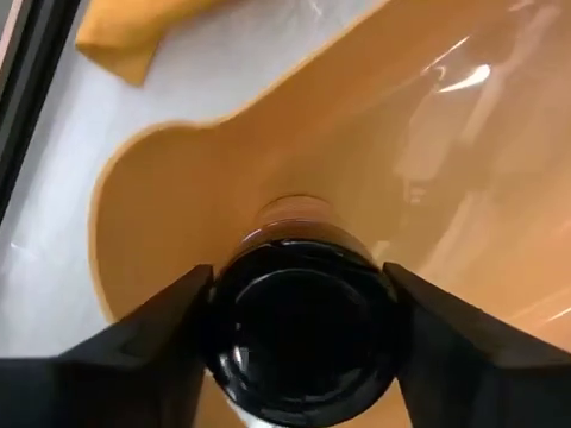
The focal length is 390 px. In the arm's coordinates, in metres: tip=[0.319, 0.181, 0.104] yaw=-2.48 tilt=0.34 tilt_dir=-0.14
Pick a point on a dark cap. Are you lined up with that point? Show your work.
Dark cap: pixel (296, 312)
Where the gripper would land: (296, 284)
Gap right in the picture ≈ 0.003 m
Gap up in the picture ≈ 0.001 m
Picture right, in the arm's axes = (cos(yaw), sin(yaw)) = (cos(-2.48), sin(-2.48)) = (-0.789, -0.614)
Picture up, in the arm's axes = (-sin(yaw), cos(yaw)) = (0.614, -0.789)
Move = gap right × picture right + gap up × picture up = 0.003 × (-0.789, -0.614) + 0.001 × (0.614, -0.789) = (-0.002, -0.003) m
Target = tip + move = (0.319, 0.181) + (-0.002, -0.003) = (0.317, 0.178) m
Length of the move = √((-0.002)² + (-0.003)²) = 0.004 m
Lined up (within 0.02 m)? 0.004 < 0.02, so yes
